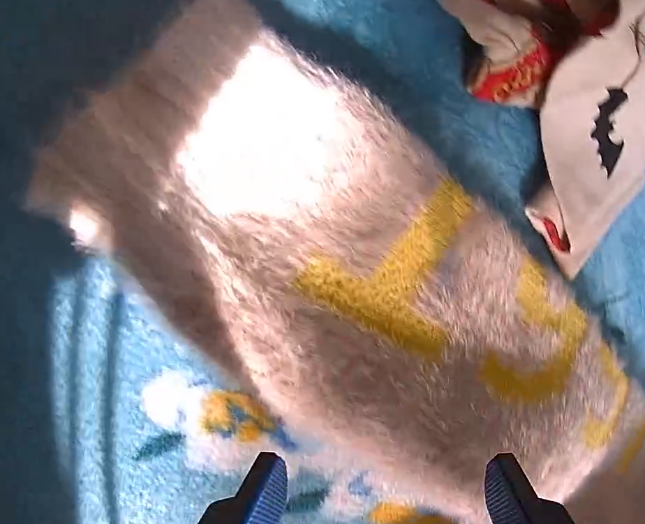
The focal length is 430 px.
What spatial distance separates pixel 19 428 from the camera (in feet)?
0.30

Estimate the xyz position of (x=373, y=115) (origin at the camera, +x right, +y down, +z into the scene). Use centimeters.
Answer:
(1.5, -4.7, 12.9)

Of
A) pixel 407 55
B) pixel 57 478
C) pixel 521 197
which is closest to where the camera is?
pixel 57 478

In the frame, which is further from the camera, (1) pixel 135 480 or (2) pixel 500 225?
(2) pixel 500 225

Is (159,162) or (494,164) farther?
(494,164)

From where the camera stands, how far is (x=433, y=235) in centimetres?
13.6

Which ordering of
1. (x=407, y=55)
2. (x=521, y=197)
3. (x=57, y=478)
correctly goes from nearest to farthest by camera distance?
(x=57, y=478) → (x=407, y=55) → (x=521, y=197)

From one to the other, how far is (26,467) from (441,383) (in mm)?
137

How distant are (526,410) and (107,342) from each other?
0.15 meters

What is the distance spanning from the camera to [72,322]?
10.0cm

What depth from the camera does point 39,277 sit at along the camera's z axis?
9.6cm

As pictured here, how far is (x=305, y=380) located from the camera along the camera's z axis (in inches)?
4.81

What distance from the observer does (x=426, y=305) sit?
135 mm

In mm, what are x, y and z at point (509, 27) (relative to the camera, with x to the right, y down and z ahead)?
(59, -84, 122)

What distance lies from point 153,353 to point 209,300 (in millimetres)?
21

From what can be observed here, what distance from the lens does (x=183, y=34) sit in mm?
106

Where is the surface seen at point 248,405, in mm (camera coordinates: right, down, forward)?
(-23, 42, 122)

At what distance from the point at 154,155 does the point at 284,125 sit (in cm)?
3.7

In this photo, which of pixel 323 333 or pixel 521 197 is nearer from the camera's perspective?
pixel 323 333

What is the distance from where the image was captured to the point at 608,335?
190mm

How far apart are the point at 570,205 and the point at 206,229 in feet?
0.45

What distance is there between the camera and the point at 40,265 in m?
0.10

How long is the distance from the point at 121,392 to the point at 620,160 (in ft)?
0.72
